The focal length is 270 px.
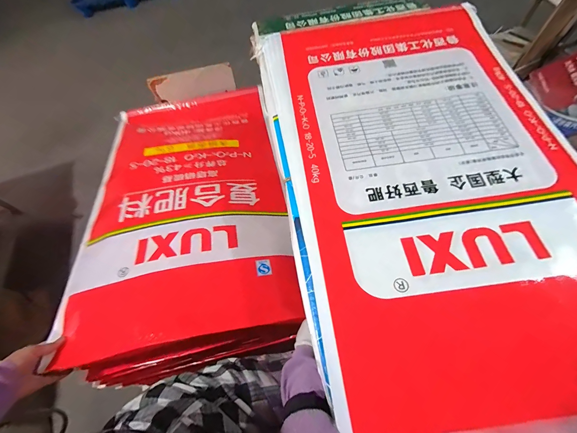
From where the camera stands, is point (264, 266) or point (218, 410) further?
point (264, 266)

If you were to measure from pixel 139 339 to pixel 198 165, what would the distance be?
1.579 feet

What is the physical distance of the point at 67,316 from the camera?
558mm

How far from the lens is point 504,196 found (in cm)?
50.0

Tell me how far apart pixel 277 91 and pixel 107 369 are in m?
0.716

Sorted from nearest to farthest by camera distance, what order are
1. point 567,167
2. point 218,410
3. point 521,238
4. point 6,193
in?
point 218,410, point 521,238, point 567,167, point 6,193

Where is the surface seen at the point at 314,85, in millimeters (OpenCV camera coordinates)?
(64, -322, 675)

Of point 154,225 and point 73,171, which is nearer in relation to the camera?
point 154,225

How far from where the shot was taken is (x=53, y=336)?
53.0 cm

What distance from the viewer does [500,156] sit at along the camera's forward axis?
539mm

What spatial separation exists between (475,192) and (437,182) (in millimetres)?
67

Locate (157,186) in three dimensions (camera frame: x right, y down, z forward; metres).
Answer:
(-0.354, -0.081, 0.742)

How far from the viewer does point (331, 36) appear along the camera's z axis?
741 mm

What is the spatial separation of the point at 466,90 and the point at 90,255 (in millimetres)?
940

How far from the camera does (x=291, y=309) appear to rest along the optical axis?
21.60 inches

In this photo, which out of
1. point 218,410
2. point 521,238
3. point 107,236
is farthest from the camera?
point 107,236

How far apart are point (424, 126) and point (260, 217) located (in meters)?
0.420

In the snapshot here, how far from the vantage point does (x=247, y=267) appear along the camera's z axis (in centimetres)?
59.5

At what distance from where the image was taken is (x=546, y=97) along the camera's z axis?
47.36 inches

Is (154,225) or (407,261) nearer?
(407,261)

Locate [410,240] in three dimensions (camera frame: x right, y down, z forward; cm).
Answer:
(21.4, 4.1, 48.0)

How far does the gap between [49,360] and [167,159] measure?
54.3 cm

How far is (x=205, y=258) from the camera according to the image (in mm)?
598
